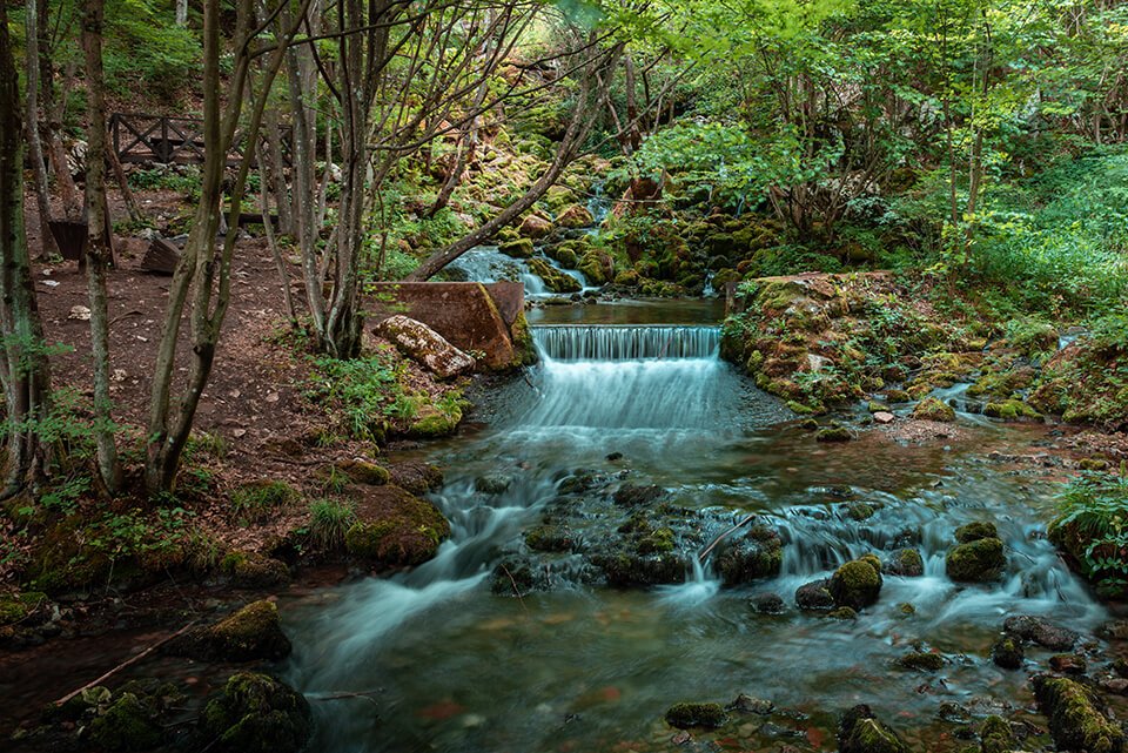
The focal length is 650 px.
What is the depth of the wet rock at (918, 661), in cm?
374.4
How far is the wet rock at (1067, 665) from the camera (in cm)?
356.8
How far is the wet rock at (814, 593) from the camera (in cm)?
452.0
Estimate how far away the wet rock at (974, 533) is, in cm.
504.7
